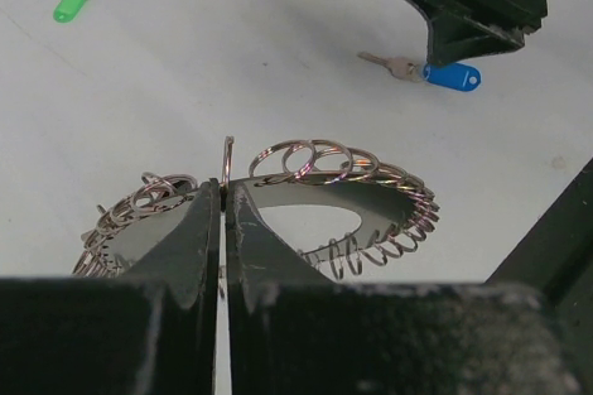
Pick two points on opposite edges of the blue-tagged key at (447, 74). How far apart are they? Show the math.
True size: about 4.9 cm
Endpoints: (423, 68), (479, 82)
Apparent size = sqrt((479 - 423)^2 + (82 - 68)^2) = 58 px
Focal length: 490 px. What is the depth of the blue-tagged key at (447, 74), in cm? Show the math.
Depth = focal length * true size / apparent size = 490 * 4.9 / 58 = 41.4 cm
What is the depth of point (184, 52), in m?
0.455
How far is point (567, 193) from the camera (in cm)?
38.8
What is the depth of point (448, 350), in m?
0.032
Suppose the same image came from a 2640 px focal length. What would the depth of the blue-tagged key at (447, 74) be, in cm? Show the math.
Depth = focal length * true size / apparent size = 2640 * 4.9 / 58 = 223.0 cm
